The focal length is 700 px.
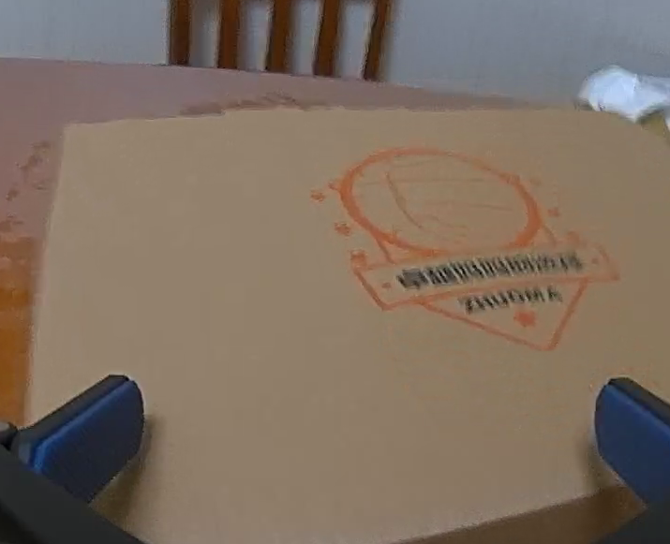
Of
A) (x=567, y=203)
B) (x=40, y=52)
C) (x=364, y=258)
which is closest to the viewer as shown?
(x=364, y=258)

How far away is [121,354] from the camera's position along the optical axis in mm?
176

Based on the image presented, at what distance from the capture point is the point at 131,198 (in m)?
0.234

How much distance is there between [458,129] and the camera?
301 millimetres

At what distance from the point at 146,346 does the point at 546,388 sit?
10.7 centimetres

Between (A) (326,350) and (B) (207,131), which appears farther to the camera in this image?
(B) (207,131)

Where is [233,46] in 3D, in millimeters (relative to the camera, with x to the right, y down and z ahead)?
(-168, -365, 1093)

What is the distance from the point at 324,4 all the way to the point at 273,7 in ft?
0.286

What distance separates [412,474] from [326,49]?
1077 millimetres

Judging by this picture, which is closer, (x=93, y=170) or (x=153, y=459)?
(x=153, y=459)

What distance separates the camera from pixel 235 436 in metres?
0.160

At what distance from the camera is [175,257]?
21.0cm

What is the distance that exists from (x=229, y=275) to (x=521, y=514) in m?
0.108

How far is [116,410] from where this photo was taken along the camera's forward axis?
13.3 cm

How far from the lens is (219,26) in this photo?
3.532 ft

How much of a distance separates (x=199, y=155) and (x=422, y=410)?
139 millimetres

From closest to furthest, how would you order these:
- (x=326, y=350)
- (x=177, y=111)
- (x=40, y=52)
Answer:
(x=326, y=350) → (x=177, y=111) → (x=40, y=52)

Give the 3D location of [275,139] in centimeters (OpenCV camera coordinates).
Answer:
(-2.4, -5.3, 27.8)

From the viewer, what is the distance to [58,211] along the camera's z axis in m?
0.224

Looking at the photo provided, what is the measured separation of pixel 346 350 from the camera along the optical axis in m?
0.187

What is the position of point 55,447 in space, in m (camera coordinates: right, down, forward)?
(-0.047, 0.030, 0.109)

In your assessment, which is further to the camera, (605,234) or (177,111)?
(177,111)

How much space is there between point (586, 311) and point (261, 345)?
0.328 ft
